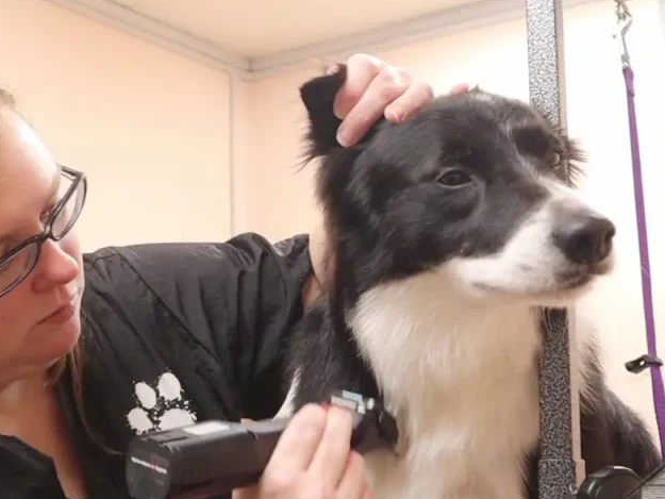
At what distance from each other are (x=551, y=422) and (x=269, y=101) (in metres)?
2.67

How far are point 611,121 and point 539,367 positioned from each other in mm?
1587

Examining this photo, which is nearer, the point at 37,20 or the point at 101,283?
the point at 101,283

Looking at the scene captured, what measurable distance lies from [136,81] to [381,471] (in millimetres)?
2239

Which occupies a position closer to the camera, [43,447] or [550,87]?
[550,87]

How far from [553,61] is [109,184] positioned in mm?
2253

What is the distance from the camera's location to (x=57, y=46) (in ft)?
8.54

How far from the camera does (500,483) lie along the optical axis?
967 millimetres

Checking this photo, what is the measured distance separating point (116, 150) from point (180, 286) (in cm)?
176

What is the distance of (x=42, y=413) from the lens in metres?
1.00

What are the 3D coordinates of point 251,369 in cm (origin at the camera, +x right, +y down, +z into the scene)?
(-12, 18, 120)

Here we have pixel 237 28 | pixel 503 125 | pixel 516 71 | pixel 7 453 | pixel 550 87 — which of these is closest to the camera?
pixel 550 87

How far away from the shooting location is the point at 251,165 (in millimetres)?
3268

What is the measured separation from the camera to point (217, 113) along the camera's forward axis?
10.5ft

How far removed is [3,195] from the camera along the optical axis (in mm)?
827

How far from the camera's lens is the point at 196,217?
3107 millimetres

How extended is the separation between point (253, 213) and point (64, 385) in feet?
7.44

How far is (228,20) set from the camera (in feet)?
9.66

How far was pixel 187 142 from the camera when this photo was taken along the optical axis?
3082mm

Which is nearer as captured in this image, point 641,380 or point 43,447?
point 43,447

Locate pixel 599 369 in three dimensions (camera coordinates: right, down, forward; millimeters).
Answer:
(331, 150, 1045)

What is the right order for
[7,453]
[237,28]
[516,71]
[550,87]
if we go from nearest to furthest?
[550,87]
[7,453]
[516,71]
[237,28]

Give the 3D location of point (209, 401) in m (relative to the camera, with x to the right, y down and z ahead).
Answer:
(-0.17, 0.21, 1.11)
